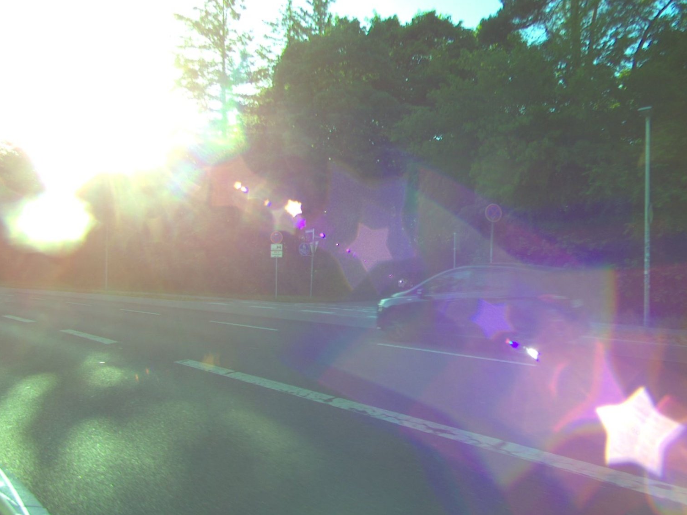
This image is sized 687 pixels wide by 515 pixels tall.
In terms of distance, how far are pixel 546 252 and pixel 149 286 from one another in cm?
2938

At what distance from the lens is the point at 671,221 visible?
11958 mm

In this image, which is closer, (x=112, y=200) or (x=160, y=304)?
(x=160, y=304)

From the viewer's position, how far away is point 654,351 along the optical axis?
5837 millimetres

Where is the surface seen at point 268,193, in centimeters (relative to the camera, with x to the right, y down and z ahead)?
(-423, -352, 2636)

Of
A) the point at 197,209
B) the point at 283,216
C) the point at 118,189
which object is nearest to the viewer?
the point at 283,216

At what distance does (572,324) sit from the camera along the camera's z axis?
6458 millimetres

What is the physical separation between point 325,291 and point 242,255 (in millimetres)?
6062

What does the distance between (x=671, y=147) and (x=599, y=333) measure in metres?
10.4

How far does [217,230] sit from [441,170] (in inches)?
734

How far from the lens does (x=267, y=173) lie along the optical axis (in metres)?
25.7

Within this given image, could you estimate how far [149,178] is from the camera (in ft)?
115

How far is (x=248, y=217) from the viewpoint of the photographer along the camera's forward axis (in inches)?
989

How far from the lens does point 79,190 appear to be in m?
40.9

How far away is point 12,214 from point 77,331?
4295 cm

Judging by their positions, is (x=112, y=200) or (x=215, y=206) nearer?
(x=215, y=206)

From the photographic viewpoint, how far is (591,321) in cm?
621

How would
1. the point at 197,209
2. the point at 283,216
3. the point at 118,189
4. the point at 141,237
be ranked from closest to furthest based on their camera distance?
1. the point at 283,216
2. the point at 197,209
3. the point at 141,237
4. the point at 118,189

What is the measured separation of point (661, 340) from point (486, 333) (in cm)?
241

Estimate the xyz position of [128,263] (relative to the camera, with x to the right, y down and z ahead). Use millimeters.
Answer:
(-17715, 509, 39088)

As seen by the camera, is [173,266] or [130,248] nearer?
[173,266]

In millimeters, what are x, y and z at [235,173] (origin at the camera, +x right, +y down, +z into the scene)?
(-6758, -5126, 29169)

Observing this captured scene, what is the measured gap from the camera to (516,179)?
16579mm
